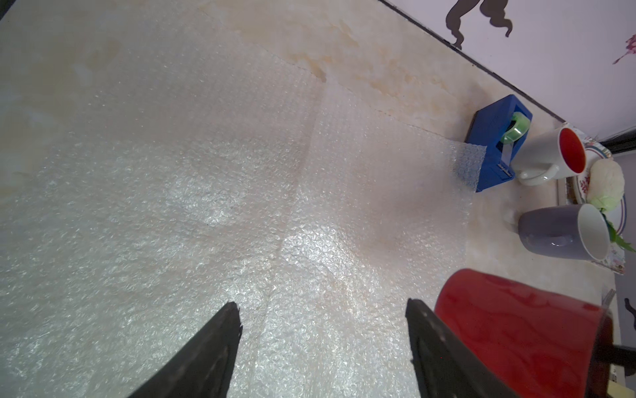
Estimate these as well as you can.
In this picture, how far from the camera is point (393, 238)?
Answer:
325 mm
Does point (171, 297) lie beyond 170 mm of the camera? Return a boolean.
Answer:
true
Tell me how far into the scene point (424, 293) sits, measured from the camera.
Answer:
326 mm
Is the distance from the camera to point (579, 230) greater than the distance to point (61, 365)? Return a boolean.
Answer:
true
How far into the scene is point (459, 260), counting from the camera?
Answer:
360 mm
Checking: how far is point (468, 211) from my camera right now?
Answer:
386 mm
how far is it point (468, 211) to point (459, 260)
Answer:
83 mm
